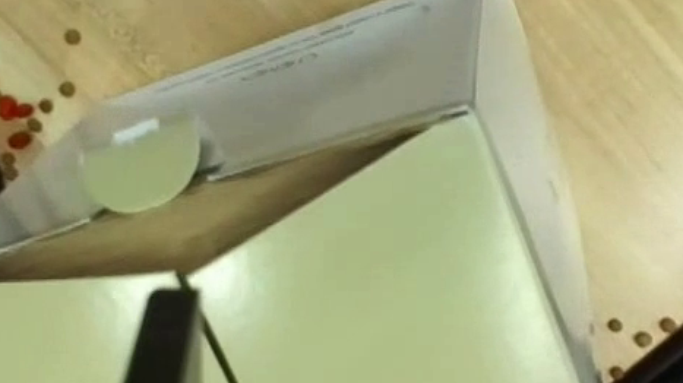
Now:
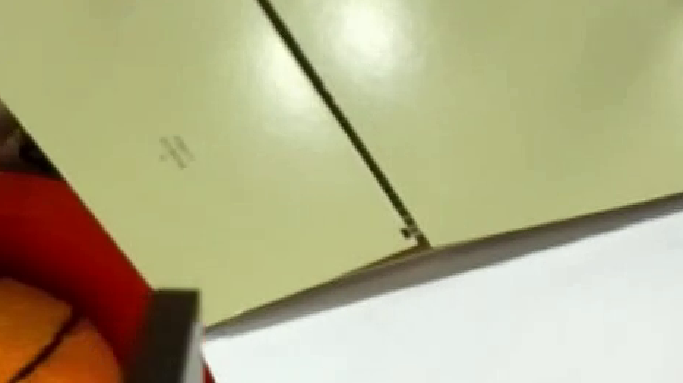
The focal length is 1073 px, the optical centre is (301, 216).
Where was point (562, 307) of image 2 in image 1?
out of view
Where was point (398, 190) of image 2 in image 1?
out of view
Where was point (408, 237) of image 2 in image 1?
out of view
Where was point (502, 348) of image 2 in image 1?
out of view
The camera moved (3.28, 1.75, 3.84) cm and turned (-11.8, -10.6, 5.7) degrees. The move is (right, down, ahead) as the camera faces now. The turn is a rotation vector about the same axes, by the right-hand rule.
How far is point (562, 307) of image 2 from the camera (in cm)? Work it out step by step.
In image 1: out of view, so can't triangulate
Depth ≈ 24.5 cm
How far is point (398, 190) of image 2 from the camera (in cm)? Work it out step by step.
In image 1: out of view, so can't triangulate
Depth ≈ 23.4 cm
